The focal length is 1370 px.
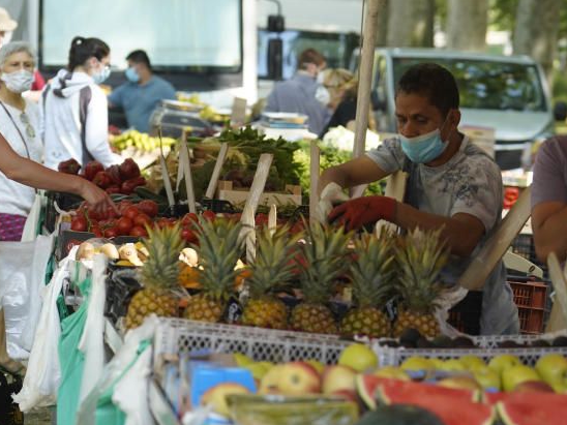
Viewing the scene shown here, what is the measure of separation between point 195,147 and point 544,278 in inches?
93.3

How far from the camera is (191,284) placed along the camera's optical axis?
16.3 ft

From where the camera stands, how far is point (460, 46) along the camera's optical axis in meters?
22.7

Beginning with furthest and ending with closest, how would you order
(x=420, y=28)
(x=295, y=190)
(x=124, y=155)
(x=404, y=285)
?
(x=420, y=28)
(x=124, y=155)
(x=295, y=190)
(x=404, y=285)

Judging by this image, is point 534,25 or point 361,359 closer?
point 361,359

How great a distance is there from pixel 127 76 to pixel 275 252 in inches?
393

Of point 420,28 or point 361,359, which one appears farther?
point 420,28

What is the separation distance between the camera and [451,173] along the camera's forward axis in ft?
17.9

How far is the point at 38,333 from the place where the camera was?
580 cm

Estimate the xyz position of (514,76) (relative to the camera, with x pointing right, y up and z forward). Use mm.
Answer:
(3126, 1851, 18706)

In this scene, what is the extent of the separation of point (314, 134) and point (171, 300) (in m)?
9.89

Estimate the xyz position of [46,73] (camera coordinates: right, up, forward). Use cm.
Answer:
(-260, 152, 1489)

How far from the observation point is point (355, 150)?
7196 mm

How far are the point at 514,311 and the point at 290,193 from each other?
2422 millimetres

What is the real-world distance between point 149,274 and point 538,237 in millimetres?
1391

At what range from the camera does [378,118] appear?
17795 mm

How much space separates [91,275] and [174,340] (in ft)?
3.85

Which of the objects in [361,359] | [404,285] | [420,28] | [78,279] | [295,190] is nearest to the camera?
[361,359]

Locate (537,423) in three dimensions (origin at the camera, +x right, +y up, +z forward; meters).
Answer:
(0.61, -0.50, 3.34)

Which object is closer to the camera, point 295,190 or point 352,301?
point 352,301

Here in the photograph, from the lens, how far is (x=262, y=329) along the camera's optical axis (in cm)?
410

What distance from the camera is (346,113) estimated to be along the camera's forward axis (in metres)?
14.5

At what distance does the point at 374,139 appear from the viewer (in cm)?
1215
